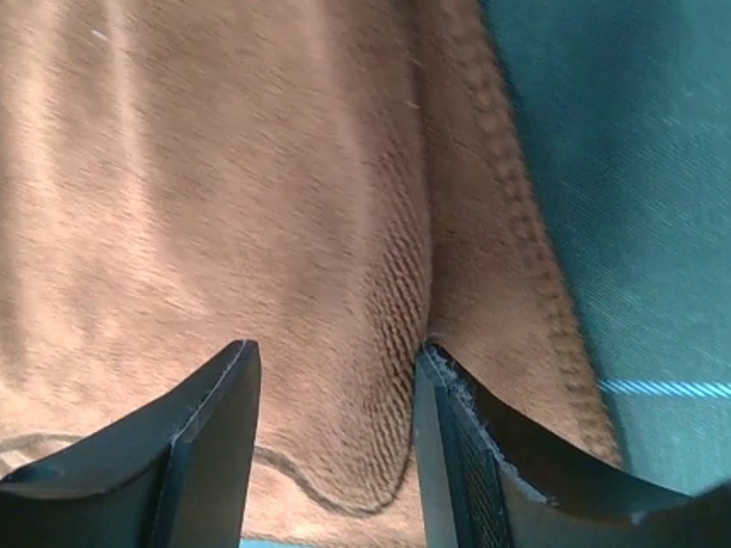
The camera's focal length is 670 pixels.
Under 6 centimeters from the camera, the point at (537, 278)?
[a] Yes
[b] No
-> [b]
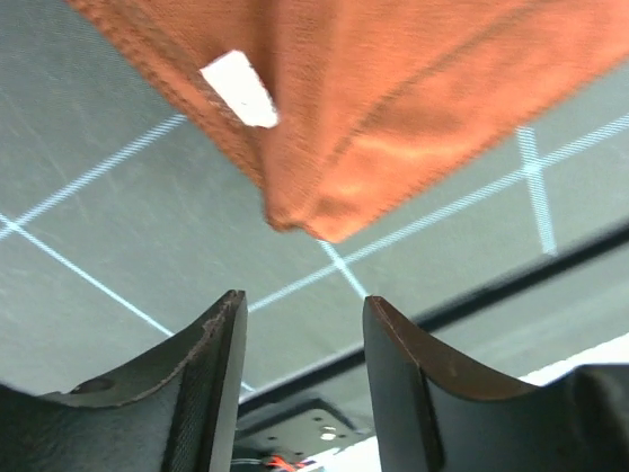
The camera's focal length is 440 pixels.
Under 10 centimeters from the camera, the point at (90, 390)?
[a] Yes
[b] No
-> [a]
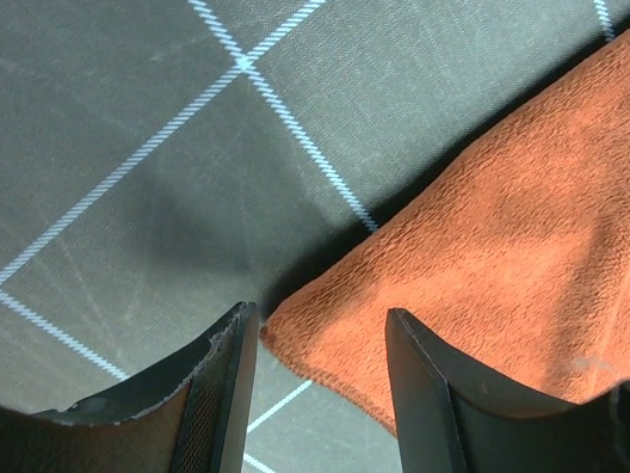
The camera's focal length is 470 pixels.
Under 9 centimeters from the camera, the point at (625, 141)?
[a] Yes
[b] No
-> [b]
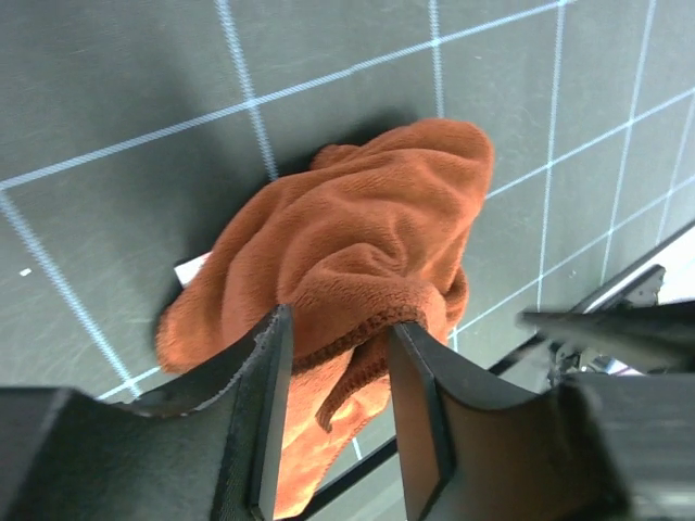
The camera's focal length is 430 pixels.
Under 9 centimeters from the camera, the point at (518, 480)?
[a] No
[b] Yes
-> [b]
